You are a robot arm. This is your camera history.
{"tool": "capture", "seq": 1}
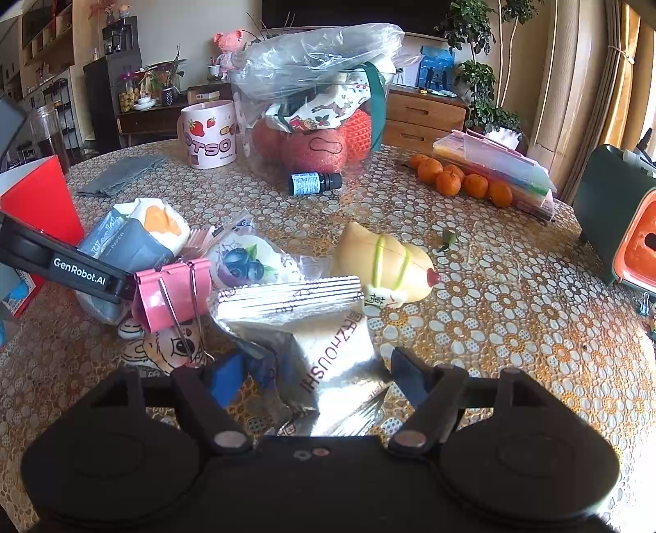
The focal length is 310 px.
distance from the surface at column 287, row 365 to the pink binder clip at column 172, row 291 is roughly 8.1 cm
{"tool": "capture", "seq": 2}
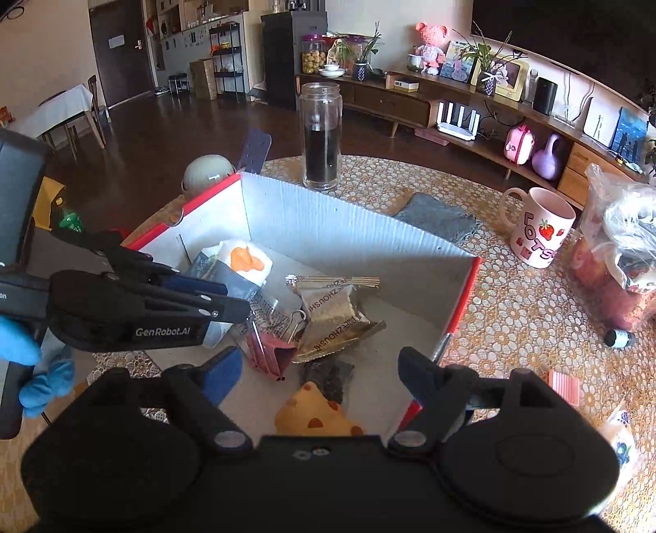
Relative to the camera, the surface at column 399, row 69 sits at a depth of 166.5 cm.
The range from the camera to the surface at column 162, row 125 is 242.9 cm.
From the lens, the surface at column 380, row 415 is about 24.5 cm away.
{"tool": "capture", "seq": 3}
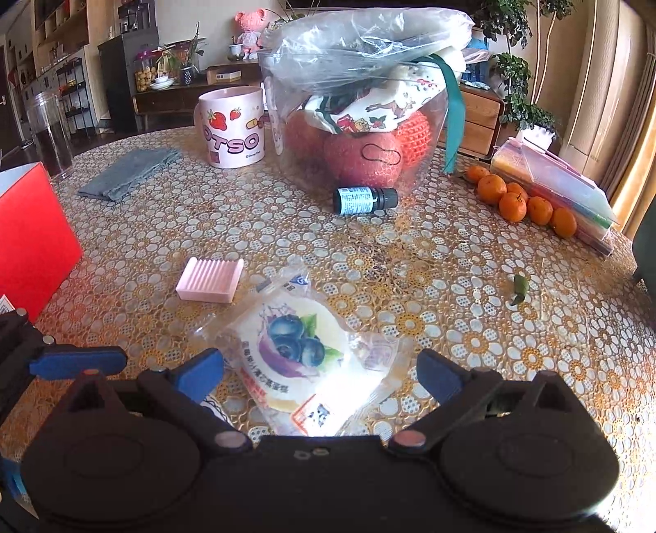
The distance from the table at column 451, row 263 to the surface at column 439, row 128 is 14.3 cm.
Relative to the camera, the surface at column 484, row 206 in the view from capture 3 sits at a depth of 31.1 cm.
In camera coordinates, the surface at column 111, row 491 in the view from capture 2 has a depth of 3.3 cm.
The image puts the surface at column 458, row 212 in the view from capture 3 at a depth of 29.7 cm.
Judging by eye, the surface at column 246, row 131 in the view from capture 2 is 205.1 cm from the camera.
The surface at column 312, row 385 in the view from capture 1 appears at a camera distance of 11.7 cm.
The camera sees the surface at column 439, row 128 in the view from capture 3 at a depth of 26.8 cm.
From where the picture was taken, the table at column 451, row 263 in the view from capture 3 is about 24.2 cm away.
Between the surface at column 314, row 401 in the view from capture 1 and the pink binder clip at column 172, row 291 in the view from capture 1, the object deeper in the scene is the pink binder clip at column 172, row 291 in the view from capture 1.
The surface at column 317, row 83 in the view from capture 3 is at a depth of 25.2 cm.
